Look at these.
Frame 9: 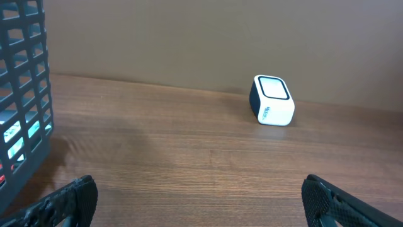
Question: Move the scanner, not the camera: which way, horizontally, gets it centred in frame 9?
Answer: Left

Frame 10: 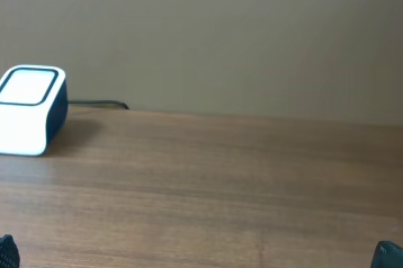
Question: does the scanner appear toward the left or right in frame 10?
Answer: Left

